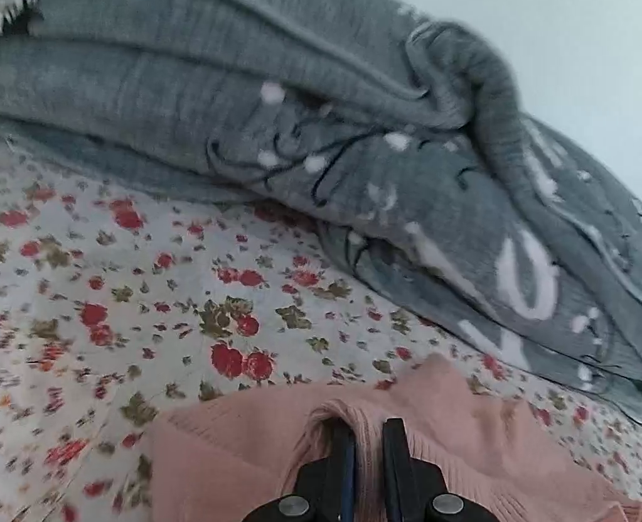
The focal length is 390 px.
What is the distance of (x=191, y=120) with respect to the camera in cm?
25.8

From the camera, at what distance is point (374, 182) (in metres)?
0.278

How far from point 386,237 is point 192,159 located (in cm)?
16.6

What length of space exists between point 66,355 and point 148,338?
5.3 cm

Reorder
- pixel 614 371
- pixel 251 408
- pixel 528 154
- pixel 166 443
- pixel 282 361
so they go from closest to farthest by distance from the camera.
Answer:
pixel 166 443
pixel 251 408
pixel 282 361
pixel 528 154
pixel 614 371

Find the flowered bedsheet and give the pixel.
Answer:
(27, 297)

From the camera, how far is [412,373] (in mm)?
272

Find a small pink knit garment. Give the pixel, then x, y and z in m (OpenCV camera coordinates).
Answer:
(486, 448), at (0.119, 0.134, 0.237)

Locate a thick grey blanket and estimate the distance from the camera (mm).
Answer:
(260, 102), 261 mm

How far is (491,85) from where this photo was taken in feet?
0.949

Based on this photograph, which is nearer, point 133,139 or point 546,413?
point 133,139

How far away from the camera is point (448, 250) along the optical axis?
295 mm

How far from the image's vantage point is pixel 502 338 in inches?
13.21

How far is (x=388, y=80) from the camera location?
29.4 cm

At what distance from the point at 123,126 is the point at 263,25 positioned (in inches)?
4.93

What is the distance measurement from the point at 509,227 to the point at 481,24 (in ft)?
1.266

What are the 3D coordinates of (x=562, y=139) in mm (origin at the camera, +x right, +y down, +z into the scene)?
(365, -208, 501)

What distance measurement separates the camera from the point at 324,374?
25.4 centimetres

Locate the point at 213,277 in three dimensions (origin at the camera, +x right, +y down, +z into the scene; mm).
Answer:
(-79, 10, 275)

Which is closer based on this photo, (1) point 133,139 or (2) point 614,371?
(1) point 133,139
